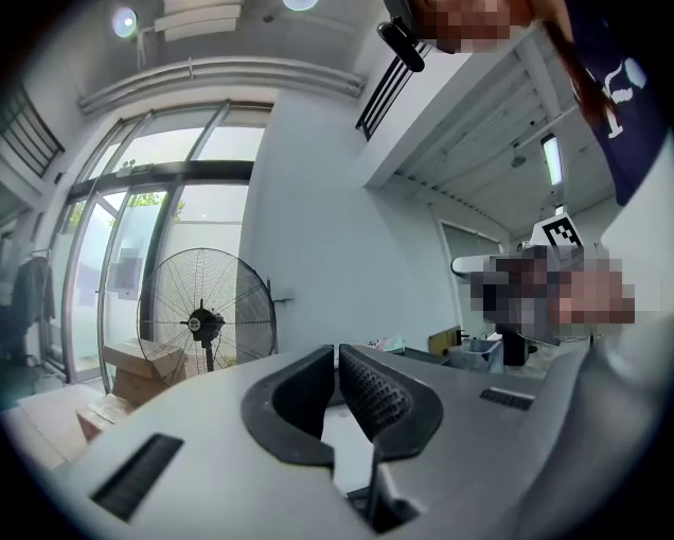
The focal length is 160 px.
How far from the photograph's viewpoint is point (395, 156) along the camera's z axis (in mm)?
1339

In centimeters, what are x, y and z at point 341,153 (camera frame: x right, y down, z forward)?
(6.4, -150.5, 178.9)

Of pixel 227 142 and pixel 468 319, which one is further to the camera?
pixel 468 319

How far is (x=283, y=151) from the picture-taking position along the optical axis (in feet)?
4.839

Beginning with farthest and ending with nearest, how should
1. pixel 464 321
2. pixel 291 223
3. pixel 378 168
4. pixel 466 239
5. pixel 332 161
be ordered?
pixel 466 239 → pixel 464 321 → pixel 332 161 → pixel 378 168 → pixel 291 223

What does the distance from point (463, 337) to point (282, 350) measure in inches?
84.90

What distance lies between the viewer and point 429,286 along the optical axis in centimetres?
177.1

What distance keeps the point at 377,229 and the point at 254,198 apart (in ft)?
4.095

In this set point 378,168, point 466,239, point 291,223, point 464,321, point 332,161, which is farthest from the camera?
point 466,239

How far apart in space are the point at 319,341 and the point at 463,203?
3422mm

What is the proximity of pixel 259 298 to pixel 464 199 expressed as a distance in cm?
354.7

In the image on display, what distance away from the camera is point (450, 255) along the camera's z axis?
2077 mm

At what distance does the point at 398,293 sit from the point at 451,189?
2089 millimetres

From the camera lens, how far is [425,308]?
1666 millimetres

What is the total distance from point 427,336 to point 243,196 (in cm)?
260.9

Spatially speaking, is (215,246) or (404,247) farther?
(404,247)

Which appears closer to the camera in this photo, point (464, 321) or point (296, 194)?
point (296, 194)

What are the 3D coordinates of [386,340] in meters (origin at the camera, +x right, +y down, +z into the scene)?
(0.275, 0.392, 0.836)

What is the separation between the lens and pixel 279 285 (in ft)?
3.819

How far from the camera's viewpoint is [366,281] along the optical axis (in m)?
1.453

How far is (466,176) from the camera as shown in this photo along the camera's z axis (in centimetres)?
182.2

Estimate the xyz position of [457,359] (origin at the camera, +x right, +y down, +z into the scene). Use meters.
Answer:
(1.364, 1.020, 1.442)

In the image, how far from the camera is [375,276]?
4.946ft
